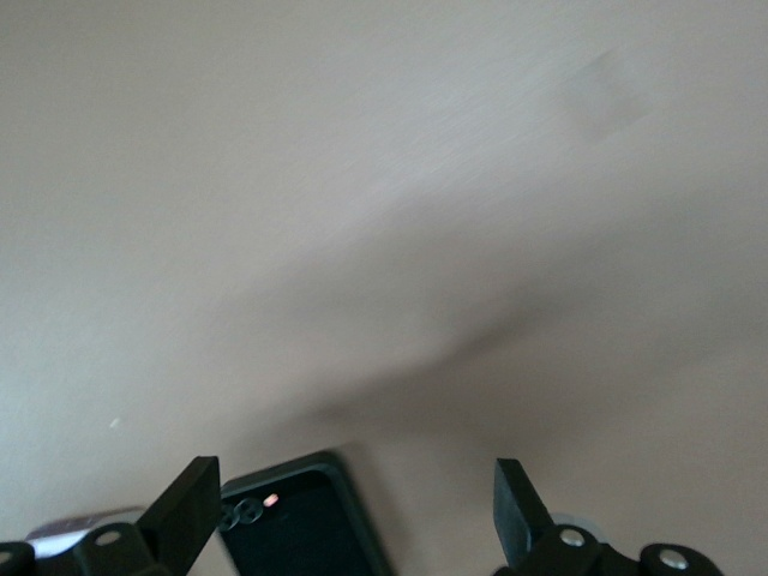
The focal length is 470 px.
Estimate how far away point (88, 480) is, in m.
0.25
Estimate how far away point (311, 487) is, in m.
0.22
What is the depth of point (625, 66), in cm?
18.4
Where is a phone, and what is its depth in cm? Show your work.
Location: (294, 519)
Endpoints: (229, 555), (364, 510)
Span in pixels = √((364 − 229)² + (555 − 510)²) = 142 px
True span ≈ 7.2 cm
Depth = focal length × true span / span in pixels = 470 × 7.2 / 142 = 23.8 cm
